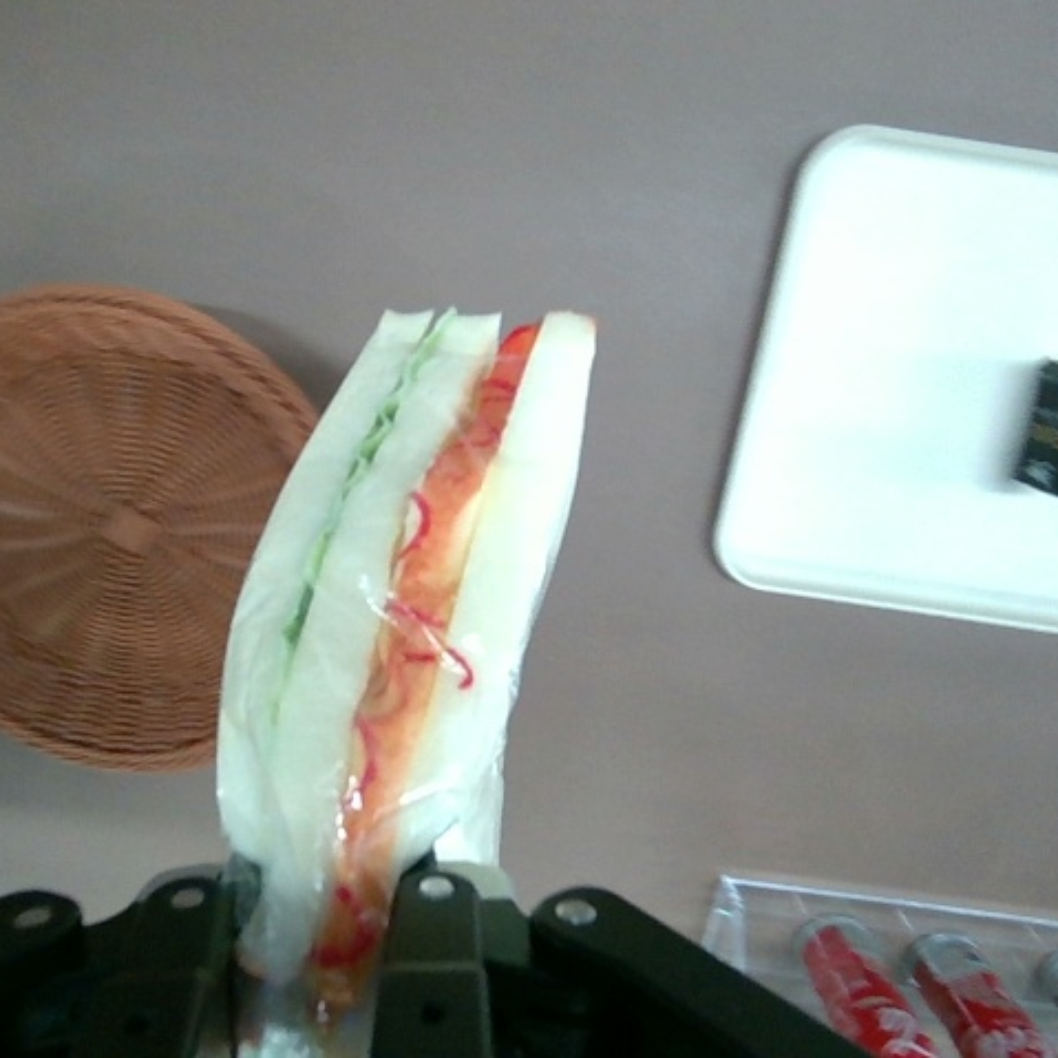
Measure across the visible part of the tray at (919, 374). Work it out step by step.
True size ≈ 27.2 cm
Edges: (932, 615), (1001, 145)
Size in pixels = √((1001 - 932)² + (615 - 145)²) = 475 px
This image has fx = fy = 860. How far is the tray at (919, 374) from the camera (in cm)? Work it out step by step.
Distance from the camera = focal length · true size / size in pixels = 860 · 27.2 / 475 = 49.2 cm
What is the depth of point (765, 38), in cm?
45.1
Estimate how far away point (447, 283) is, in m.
0.495
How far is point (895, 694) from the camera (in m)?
0.558
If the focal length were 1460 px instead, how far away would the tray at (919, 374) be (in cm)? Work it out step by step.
Distance from the camera = focal length · true size / size in pixels = 1460 · 27.2 / 475 = 83.6 cm
